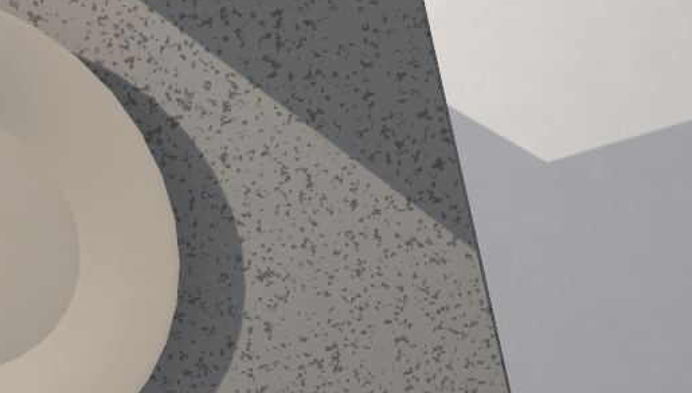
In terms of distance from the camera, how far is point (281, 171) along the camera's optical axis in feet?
0.79

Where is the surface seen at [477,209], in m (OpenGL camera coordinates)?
(0.249, -0.026, -1.224)

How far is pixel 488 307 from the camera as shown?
26.6 cm

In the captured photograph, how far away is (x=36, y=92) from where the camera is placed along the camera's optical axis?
209 mm

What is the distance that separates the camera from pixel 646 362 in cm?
134.7

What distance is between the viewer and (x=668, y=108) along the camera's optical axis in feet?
4.05

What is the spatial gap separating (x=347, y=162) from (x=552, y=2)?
1.04 metres

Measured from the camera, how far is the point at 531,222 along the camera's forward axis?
124.6 centimetres

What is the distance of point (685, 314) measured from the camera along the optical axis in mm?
1334

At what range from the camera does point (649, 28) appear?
3.924 ft

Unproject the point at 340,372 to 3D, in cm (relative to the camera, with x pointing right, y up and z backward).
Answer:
(-0.3, -7.6, -26.3)

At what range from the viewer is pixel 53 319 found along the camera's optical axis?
0.24 metres

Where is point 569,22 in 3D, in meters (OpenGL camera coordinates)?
(0.393, 0.310, -1.172)
